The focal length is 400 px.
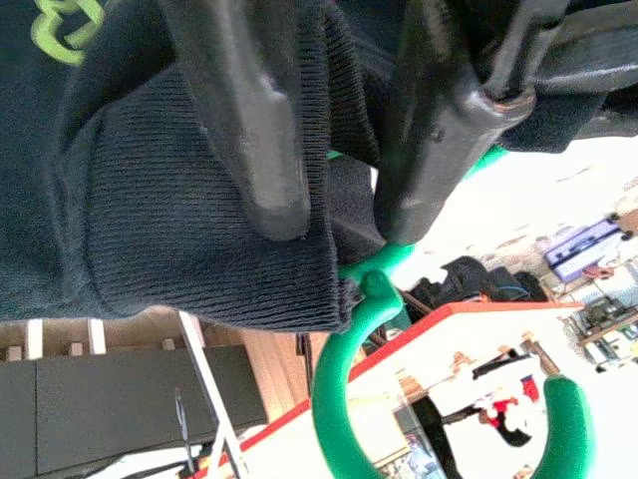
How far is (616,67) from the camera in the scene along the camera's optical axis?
8.9cm

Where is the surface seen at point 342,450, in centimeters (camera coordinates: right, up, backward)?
(0.5, -4.4, -8.7)

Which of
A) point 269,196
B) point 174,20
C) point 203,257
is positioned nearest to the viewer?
point 174,20

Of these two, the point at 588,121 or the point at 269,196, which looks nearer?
the point at 269,196

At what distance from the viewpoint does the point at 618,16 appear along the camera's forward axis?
0.083 meters

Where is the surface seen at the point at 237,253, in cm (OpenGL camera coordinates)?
(-2.0, -0.1, -9.8)

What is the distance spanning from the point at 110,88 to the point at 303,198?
69 millimetres

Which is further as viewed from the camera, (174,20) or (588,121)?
(588,121)

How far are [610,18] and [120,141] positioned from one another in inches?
4.64

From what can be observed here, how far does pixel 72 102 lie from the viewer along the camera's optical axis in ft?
0.358

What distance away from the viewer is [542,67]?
0.090 m

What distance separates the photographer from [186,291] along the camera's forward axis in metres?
0.099

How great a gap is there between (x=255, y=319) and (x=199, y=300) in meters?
0.015

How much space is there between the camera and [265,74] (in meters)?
0.058

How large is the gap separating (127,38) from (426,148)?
89 mm

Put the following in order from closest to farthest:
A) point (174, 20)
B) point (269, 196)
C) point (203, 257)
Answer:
point (174, 20)
point (269, 196)
point (203, 257)

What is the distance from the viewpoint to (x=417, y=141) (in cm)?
6.8

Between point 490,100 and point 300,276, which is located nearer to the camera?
point 490,100

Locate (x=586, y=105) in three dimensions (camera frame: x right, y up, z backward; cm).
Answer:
(7.2, 3.9, -10.7)

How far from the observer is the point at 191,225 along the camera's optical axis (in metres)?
0.101

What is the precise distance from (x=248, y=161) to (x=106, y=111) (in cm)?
6.4

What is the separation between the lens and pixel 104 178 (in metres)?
0.103

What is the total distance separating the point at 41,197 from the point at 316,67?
8.9 centimetres
